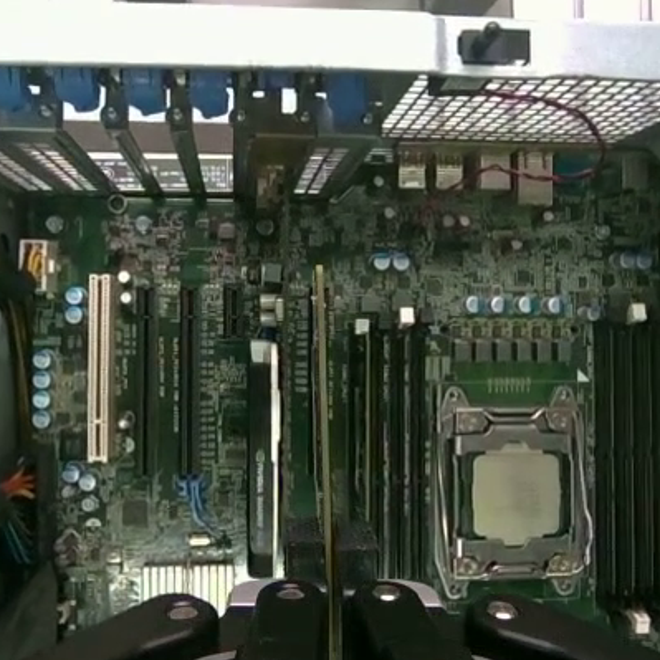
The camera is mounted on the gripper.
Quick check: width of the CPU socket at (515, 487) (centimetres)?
That'd be about 7.7 centimetres.
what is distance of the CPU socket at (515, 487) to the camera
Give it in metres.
About 0.315 metres.
